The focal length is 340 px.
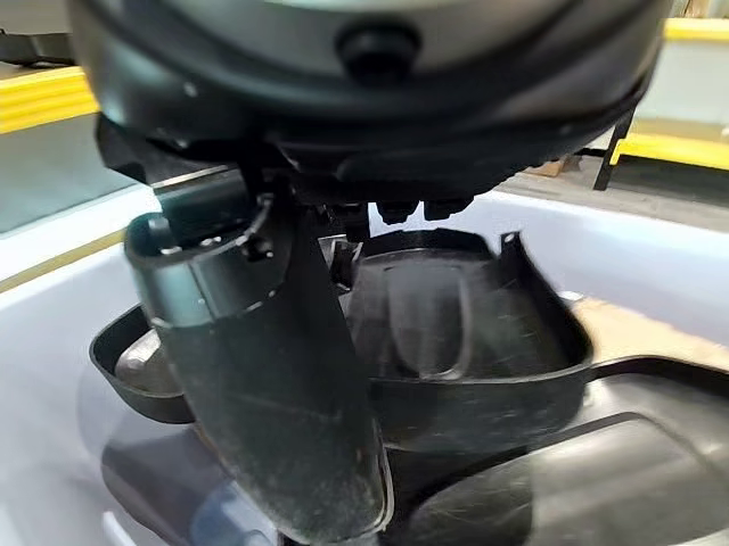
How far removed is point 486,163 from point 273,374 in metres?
0.060

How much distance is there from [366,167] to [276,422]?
5.8 centimetres

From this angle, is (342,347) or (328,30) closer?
(328,30)

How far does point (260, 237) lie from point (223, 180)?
12 mm

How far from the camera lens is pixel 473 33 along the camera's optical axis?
0.045 m

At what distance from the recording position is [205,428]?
0.078 metres

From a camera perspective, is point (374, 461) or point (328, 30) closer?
point (328, 30)

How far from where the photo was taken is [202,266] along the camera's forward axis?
6.2 cm

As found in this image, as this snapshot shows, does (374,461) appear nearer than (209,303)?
No

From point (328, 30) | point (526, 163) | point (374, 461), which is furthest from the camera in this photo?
point (374, 461)

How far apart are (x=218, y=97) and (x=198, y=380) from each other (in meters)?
0.053

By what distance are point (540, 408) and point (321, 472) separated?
0.093 metres

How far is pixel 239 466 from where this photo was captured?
0.081 m

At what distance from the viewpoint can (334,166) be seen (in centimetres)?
6.2

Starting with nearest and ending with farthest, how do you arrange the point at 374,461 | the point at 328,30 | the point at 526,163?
1. the point at 328,30
2. the point at 526,163
3. the point at 374,461

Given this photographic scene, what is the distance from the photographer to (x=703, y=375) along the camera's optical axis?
0.204 m

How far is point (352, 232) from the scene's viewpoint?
145 mm

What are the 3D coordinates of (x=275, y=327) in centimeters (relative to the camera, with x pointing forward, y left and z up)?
(7.0, 1.8, -0.9)

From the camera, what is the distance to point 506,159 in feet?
0.205

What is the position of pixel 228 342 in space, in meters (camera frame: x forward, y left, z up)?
(0.068, 0.026, -0.012)

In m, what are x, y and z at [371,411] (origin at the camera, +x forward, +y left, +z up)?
(0.097, -0.003, -0.036)

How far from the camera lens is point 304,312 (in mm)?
74
